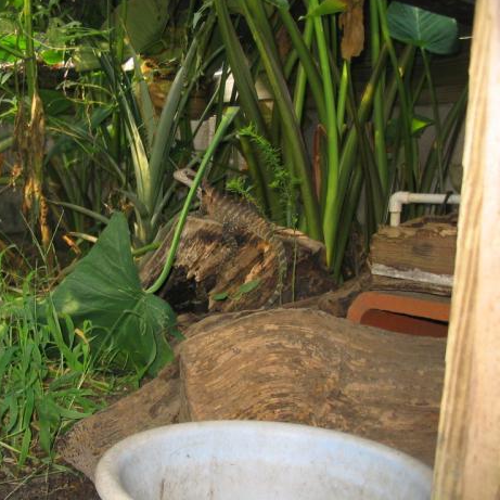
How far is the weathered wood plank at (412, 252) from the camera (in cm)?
212.1
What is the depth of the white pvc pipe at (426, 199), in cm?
246.9
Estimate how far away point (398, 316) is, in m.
2.160
